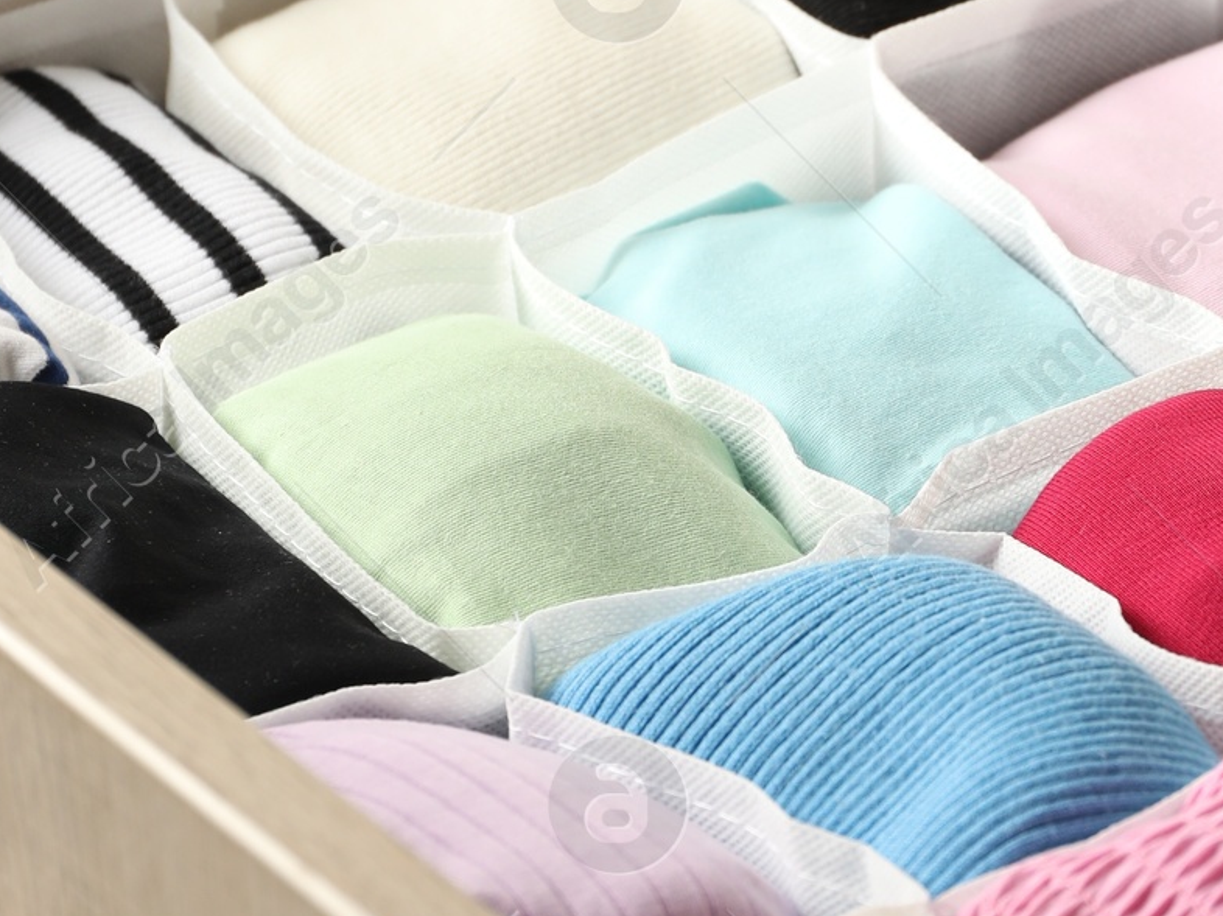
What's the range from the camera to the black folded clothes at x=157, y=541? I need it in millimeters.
From the viewpoint of this photo, the black folded clothes at x=157, y=541 is 948 millimeters away.
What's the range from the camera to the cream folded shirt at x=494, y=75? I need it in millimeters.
From the viewpoint of this photo, the cream folded shirt at x=494, y=75 is 1067 millimeters away.
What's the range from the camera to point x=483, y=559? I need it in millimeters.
From the viewpoint of this photo, point x=483, y=559 is 951 millimeters away.
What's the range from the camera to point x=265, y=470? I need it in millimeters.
From the viewpoint of this photo, point x=265, y=470 is 974 millimeters away.
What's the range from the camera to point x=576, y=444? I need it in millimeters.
From the viewpoint of this photo, point x=576, y=444 is 963 millimeters away.
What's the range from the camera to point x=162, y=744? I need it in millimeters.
From the viewpoint of this photo, point x=162, y=744 is 801 millimeters away.
